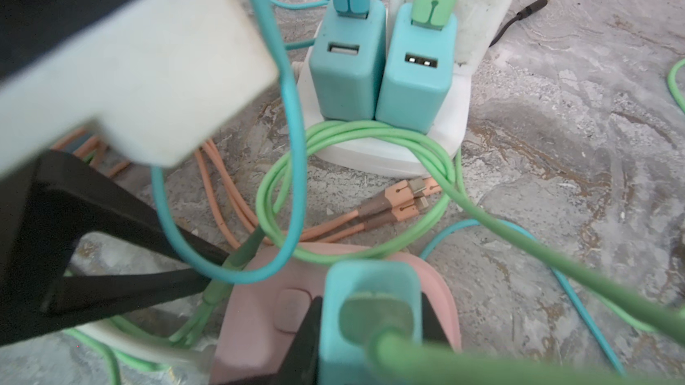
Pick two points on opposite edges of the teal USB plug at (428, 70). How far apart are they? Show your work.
Actual span ≈ 2.5 cm
Edge pixels: (387, 61), (452, 76)
Apparent span = √((452 − 387)² + (76 − 61)²) = 67 px
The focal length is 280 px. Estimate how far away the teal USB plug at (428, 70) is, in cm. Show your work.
Distance = focal length × actual span ÷ apparent span = 280 × 2.5 ÷ 67 = 10.4 cm
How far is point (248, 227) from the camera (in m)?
0.155
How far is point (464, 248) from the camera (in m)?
0.152
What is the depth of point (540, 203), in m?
0.161
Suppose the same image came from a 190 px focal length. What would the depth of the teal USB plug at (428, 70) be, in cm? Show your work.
Distance = focal length × actual span ÷ apparent span = 190 × 2.5 ÷ 67 = 7.1 cm
